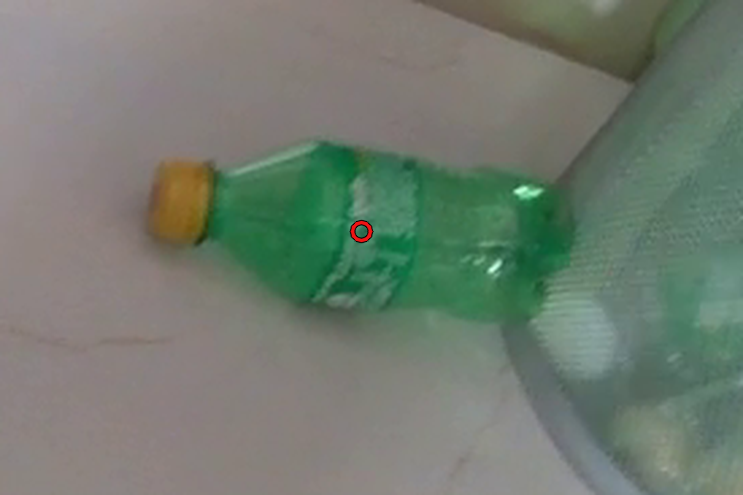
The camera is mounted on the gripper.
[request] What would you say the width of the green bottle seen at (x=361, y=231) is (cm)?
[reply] The green bottle seen at (x=361, y=231) has a width of 5.9 cm.
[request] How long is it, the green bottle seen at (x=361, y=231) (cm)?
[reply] The estimate for the length of the green bottle seen at (x=361, y=231) is 16.2 cm.
